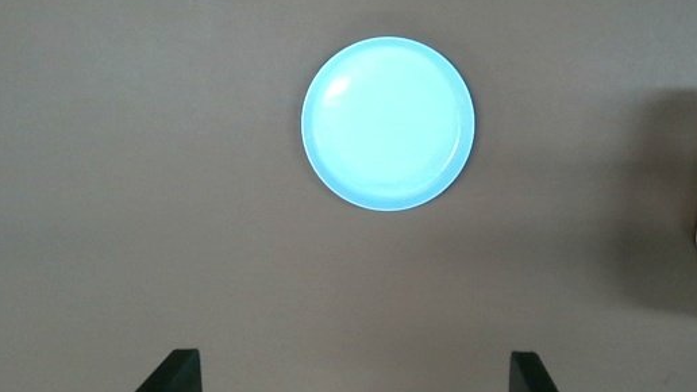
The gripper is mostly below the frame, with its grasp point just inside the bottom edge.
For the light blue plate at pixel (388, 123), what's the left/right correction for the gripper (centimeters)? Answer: 1.0 cm right, more or less.
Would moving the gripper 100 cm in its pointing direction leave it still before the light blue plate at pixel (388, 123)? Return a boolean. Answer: false
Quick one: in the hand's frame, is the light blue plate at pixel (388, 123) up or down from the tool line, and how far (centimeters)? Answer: Go 9.1 cm up.
